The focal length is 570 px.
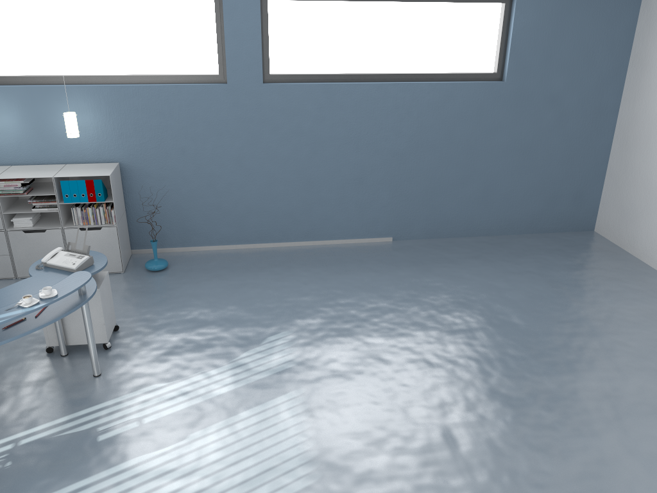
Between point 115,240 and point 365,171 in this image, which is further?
point 365,171

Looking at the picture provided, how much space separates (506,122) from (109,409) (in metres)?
5.49

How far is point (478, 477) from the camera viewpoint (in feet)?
12.2

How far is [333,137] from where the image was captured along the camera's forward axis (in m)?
6.79

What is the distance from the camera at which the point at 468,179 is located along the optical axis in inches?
286

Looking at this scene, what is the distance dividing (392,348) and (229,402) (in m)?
1.54

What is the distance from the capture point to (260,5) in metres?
6.20

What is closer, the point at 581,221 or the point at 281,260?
the point at 281,260

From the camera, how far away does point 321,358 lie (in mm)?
4948

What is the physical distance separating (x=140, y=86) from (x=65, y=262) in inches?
94.6

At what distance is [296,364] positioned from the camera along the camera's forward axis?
485cm

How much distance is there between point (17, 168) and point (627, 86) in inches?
285

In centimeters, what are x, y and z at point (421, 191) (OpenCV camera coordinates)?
(119, -70, 724)

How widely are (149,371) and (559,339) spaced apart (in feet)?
12.1

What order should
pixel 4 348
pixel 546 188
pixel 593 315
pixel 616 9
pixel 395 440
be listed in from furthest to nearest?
1. pixel 546 188
2. pixel 616 9
3. pixel 593 315
4. pixel 4 348
5. pixel 395 440

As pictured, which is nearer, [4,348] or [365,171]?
[4,348]

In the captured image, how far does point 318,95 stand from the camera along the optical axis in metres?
6.58

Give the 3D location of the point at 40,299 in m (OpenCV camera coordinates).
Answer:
(-2.03, 0.37, 4.01)

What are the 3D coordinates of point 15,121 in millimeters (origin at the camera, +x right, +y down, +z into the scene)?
(-3406, -1359, 6195)

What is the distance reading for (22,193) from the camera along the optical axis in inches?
235

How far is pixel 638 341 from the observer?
526cm

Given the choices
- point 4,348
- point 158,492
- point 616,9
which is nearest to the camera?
point 158,492

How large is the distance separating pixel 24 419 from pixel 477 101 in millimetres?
5727
